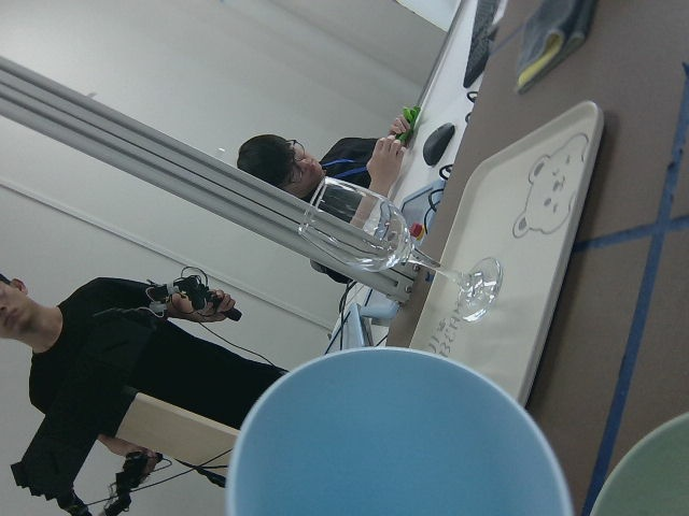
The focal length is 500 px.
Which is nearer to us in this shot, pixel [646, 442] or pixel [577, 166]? pixel [646, 442]
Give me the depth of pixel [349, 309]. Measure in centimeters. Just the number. 119.6
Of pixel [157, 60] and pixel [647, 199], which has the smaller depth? pixel [647, 199]
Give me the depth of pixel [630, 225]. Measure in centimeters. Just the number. 36.6
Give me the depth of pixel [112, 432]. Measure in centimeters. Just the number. 111.2
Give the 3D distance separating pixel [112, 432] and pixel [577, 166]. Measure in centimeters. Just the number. 108.7
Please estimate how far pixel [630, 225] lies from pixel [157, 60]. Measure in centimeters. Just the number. 266.4
